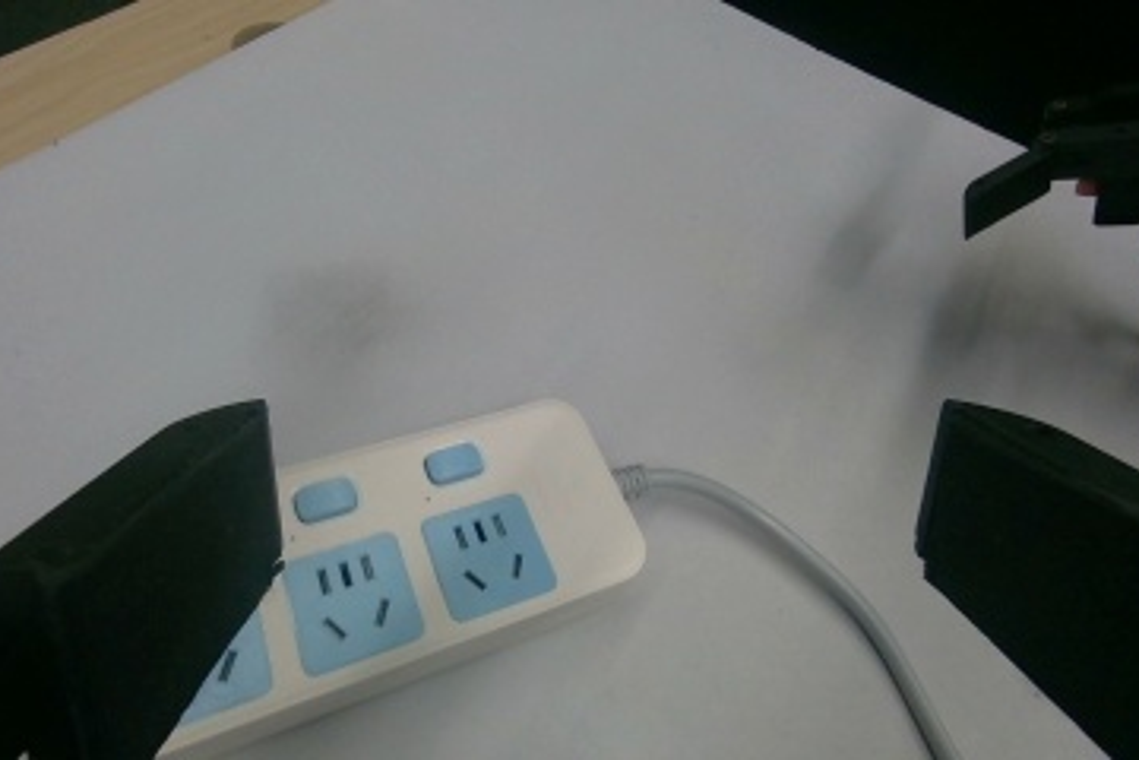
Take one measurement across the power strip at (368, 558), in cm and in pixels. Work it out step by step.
Actual span ~ 7.1 cm
Endpoints: (331, 461), (414, 677)
Apparent span = sqrt((414 - 331)**2 + (677 - 461)**2) = 231 px
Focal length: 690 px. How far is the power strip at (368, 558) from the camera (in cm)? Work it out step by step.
Depth = focal length * actual span / apparent span = 690 * 7.1 / 231 = 21.2 cm
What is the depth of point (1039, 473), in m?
0.071
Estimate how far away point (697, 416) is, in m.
0.294
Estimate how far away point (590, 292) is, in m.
0.320
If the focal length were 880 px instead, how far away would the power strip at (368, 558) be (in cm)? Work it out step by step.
Depth = focal length * actual span / apparent span = 880 * 7.1 / 231 = 27.0 cm
